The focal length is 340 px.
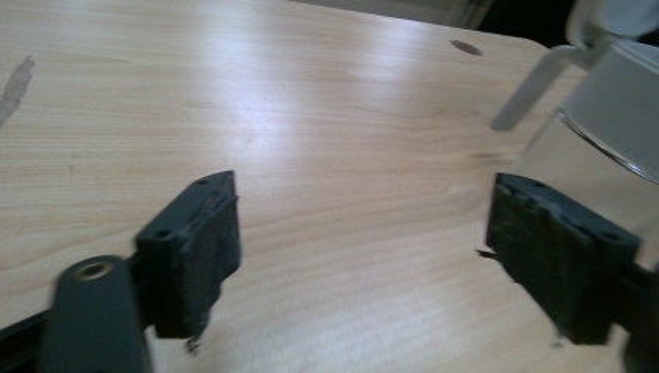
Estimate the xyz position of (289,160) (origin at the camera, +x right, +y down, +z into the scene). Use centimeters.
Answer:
(-2.3, -1.5, 19.8)

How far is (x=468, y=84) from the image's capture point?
1.214 ft

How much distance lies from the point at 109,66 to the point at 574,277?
0.868ft

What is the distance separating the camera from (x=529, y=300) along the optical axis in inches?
6.59

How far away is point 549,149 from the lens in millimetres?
193

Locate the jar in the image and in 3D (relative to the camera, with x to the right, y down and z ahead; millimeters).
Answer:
(614, 101), at (138, -41, 162)

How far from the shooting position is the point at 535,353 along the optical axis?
5.78 inches

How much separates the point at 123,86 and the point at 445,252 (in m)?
0.21

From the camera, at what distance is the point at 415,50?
408 mm

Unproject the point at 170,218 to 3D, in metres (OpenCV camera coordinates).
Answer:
(-0.034, 0.007, 0.071)

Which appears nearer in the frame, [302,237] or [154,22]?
[302,237]

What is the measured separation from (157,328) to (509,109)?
0.846 feet

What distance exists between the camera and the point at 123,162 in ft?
0.54

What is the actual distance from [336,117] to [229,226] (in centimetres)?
17.3

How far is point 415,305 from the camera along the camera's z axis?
0.15m

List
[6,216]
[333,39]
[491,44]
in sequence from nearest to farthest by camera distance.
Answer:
[6,216], [333,39], [491,44]

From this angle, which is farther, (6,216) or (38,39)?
(38,39)

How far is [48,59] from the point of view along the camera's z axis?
0.677 feet
